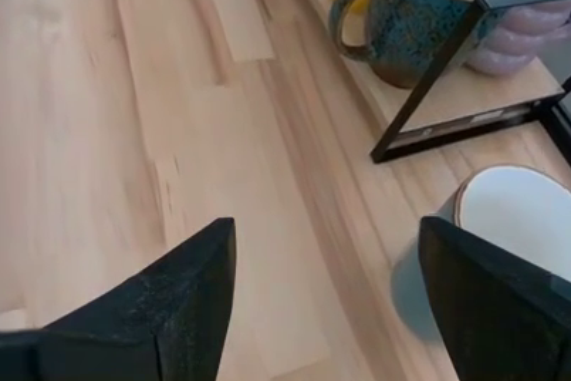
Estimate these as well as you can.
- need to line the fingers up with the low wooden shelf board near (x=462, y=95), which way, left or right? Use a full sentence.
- Relative to the end effector, the low wooden shelf board near (x=462, y=95) falls on the right.
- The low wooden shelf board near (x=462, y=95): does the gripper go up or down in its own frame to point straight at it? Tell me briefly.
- You'd move down.
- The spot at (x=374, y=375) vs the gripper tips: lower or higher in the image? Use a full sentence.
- In the image, the spot at (x=374, y=375) appears lower than the gripper tips.
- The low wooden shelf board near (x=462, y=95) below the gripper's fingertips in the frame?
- No.
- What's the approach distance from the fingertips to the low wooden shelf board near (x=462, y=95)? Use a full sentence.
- Along the gripper's pointing direction, the low wooden shelf board near (x=462, y=95) lies ahead of the fingertips by 12.0 in.
